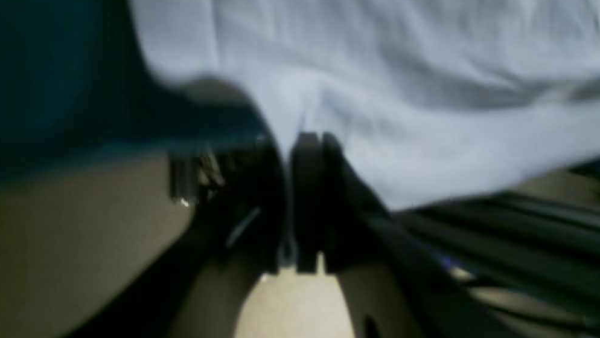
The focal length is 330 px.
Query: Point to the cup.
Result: I don't see the cup anywhere in the frame.
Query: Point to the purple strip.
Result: I don't see a purple strip.
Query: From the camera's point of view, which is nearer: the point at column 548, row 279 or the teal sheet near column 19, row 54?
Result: The teal sheet near column 19, row 54.
